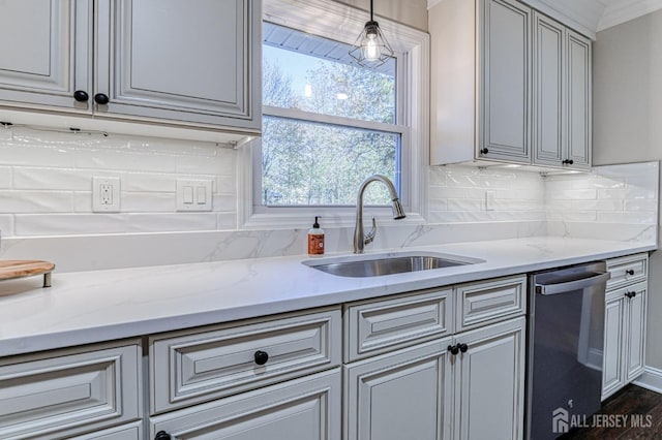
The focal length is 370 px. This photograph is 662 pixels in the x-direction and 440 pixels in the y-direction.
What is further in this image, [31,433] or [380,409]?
[380,409]

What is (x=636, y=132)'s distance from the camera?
238cm

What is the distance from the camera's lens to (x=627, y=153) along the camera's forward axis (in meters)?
2.42

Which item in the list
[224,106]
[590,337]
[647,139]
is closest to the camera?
[224,106]

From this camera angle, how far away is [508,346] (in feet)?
4.85

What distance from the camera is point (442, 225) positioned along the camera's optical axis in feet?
7.22

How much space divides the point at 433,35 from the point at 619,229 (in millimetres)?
1779

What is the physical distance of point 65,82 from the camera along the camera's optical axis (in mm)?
1004

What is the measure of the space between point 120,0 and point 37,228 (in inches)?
30.6

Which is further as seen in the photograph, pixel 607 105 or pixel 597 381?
pixel 607 105

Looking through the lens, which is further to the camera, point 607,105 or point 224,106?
point 607,105

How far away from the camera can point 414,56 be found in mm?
2137

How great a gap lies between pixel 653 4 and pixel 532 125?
1149 mm

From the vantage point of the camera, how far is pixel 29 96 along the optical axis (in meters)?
0.97

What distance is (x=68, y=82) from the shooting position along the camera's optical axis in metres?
1.01

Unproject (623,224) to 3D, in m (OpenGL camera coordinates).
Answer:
(1.93, -0.03, -2.45)

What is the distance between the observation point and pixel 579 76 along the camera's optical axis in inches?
95.7

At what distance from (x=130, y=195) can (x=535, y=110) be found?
2134 mm

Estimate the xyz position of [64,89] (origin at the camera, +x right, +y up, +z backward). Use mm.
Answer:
(-721, 354, -1003)

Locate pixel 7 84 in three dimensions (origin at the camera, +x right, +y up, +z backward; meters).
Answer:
(-0.82, 0.35, -0.94)

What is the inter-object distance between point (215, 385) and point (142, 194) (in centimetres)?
84

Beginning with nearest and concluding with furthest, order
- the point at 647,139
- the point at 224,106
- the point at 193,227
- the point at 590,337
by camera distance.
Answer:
the point at 224,106
the point at 193,227
the point at 590,337
the point at 647,139

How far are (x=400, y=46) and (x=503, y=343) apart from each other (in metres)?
1.63
